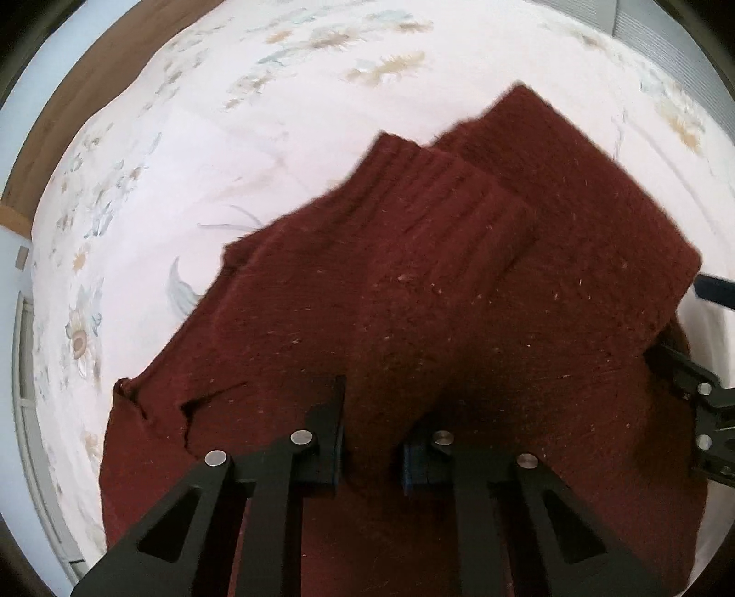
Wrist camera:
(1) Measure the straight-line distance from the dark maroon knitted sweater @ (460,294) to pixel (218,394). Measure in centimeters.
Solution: I'd say 11.5 cm.
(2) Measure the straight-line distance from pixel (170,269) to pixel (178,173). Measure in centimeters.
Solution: I'd say 10.2 cm.
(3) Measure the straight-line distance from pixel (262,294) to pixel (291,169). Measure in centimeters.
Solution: I'd say 7.9 cm.
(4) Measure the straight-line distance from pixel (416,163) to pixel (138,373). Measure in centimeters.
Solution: I'd say 21.0 cm.
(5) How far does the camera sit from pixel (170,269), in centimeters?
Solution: Approximately 15.2 cm.
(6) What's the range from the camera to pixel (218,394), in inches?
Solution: 4.7 in, roughly.
